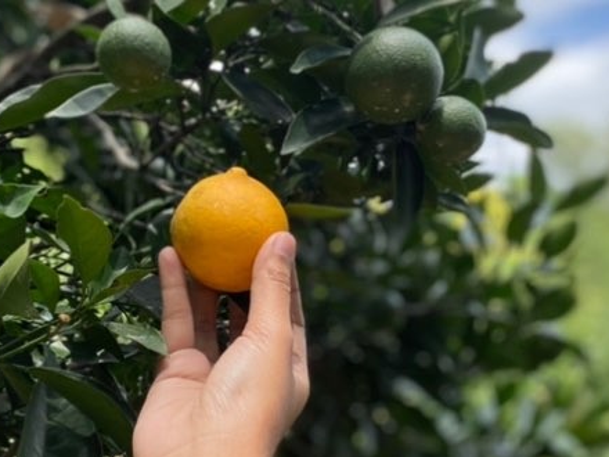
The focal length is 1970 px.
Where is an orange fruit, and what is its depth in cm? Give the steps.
Position in the image: (226, 229)
Edge pixels: (201, 283), (249, 176)
Apparent size = sqrt((249 - 201)^2 + (283 - 176)^2) = 117 px
Actual size: about 6.6 cm
Depth = focal length * actual size / apparent size = 1970 * 6.6 / 117 = 111.1 cm
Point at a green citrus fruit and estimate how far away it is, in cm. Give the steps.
Position in the image: (393, 75)
Edge pixels: (360, 112), (426, 38)
Apparent size = sqrt((426 - 360)^2 + (112 - 38)^2) = 99 px
Actual size: about 5.8 cm
Depth = focal length * actual size / apparent size = 1970 * 5.8 / 99 = 115.4 cm
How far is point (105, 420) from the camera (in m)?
1.10
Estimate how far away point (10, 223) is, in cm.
110.5
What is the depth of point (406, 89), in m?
1.14
